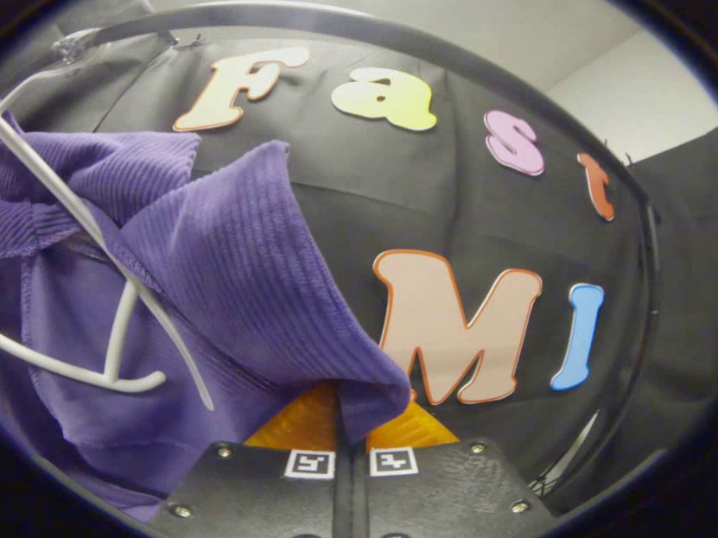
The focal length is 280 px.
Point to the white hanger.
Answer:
[121, 331]

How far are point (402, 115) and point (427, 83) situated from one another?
229 millimetres

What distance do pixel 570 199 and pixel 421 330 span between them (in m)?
0.585

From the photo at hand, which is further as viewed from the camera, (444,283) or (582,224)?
(582,224)

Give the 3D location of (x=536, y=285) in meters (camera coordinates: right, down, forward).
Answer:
(0.333, 0.038, 0.442)

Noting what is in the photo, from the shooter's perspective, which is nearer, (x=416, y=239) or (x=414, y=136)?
(x=416, y=239)

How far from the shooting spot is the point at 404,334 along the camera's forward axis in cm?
38.4

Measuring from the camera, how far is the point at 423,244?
1.380ft

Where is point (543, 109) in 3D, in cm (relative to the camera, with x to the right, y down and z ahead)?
(69.9, -66.3, 68.8)

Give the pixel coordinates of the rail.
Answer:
(355, 23)

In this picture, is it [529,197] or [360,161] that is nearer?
[360,161]

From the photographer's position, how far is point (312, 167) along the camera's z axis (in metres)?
0.429

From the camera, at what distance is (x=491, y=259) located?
0.439 m

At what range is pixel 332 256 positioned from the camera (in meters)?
0.400

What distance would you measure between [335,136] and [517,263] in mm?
428

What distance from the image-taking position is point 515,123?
60.1 centimetres

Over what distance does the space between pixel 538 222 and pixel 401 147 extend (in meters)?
0.342

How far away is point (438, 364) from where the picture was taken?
1.282 feet

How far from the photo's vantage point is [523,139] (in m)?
0.583
